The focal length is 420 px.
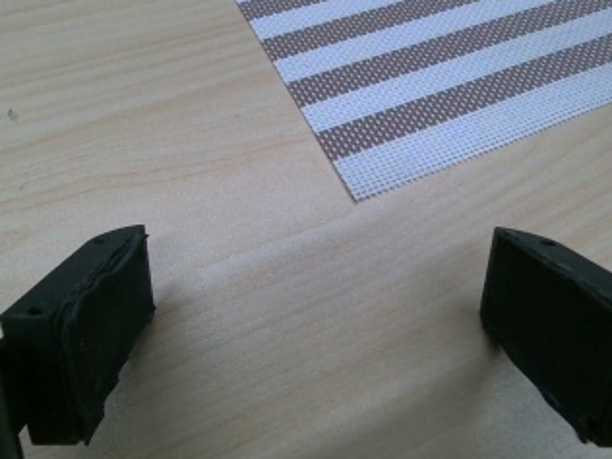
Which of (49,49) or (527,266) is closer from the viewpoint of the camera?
(527,266)

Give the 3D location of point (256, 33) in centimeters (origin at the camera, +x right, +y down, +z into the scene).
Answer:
(-1.7, -6.9, 14.6)

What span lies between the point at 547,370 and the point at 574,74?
11.6cm

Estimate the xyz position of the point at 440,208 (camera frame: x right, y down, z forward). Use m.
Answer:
(0.037, -0.006, 0.118)

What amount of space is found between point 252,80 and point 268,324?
3.17 inches

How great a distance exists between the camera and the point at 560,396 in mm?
68

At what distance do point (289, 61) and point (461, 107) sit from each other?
0.189ft

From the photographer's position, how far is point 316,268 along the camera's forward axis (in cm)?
10.7

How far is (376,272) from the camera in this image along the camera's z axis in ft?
0.354

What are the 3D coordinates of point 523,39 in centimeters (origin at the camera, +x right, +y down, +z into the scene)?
(7.7, -6.7, 15.2)

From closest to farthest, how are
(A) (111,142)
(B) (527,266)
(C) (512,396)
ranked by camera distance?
(B) (527,266)
(C) (512,396)
(A) (111,142)

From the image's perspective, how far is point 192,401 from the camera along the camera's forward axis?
0.298ft

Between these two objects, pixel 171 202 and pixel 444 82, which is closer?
pixel 171 202

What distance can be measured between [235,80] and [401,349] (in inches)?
3.79

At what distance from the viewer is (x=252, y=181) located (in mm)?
118

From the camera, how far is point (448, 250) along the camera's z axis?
0.112 m

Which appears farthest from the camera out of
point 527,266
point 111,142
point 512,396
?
point 111,142

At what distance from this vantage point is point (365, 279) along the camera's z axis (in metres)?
0.107

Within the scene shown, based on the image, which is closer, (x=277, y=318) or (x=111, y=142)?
(x=277, y=318)

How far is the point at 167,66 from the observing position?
5.39 inches

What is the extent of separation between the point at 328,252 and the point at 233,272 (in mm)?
25

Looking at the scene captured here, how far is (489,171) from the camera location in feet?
0.408

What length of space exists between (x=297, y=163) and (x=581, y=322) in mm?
79
